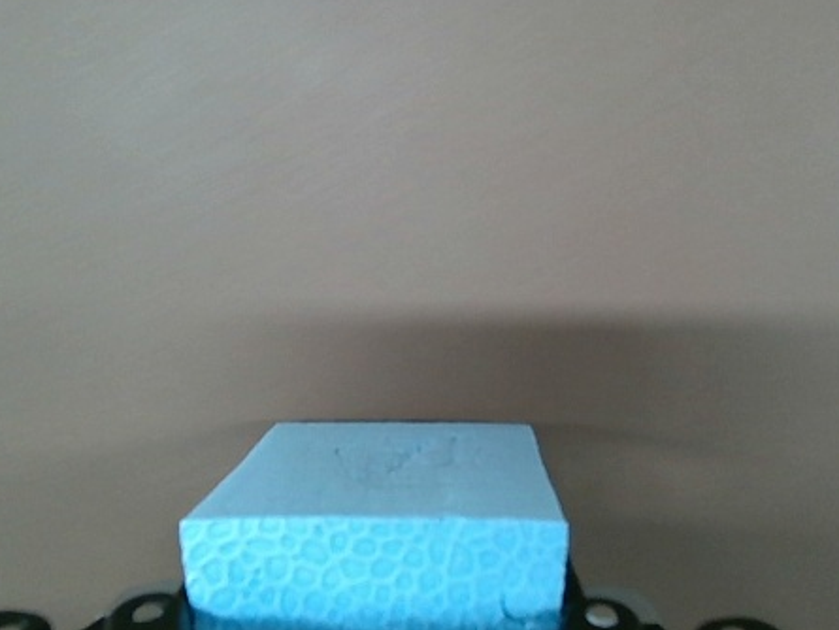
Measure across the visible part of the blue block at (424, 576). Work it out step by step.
Real span ≈ 6.0 cm
Endpoints: (185, 576), (562, 576)
Span in the image = 562 - 185 = 377 px
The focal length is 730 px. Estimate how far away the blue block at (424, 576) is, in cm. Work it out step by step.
Depth = focal length * real span / span in the image = 730 * 6.0 / 377 = 11.6 cm
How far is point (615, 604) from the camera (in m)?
0.12
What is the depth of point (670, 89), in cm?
17.2
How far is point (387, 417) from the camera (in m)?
0.18
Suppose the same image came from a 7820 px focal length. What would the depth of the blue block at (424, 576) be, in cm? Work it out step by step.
Depth = focal length * real span / span in the image = 7820 * 6.0 / 377 = 124.5 cm
